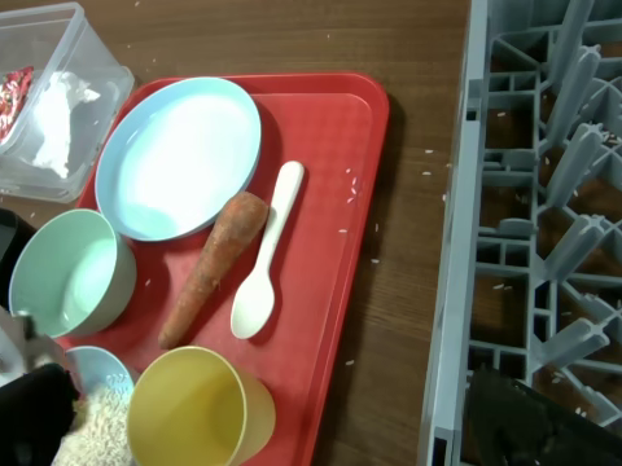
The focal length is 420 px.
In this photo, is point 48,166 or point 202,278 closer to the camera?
point 202,278

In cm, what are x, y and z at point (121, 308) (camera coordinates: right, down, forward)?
(-16.6, 6.7, 35.3)

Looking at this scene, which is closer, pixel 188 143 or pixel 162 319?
pixel 162 319

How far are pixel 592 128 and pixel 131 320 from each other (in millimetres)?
355

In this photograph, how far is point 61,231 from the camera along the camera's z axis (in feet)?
1.232

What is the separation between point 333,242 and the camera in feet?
1.113

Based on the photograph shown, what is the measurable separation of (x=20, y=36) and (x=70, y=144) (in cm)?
16.3

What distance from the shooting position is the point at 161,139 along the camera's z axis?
1.422ft

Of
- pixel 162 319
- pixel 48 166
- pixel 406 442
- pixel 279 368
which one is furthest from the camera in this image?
pixel 48 166

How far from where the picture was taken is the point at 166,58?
0.493m

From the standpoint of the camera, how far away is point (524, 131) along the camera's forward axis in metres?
0.336

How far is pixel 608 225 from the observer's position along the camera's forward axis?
26.2 centimetres

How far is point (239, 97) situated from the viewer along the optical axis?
416 millimetres

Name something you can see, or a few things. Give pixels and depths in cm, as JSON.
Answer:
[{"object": "white spoon", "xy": [261, 271], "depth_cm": 33.3}, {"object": "carrot stick", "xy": [214, 264], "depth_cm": 32.9}]

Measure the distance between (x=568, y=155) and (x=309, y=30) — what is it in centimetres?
29.9

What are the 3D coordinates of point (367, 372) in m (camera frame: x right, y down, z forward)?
(0.038, 0.097, 0.297)

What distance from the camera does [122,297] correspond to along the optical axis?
0.347 m

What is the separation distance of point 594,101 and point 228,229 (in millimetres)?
272
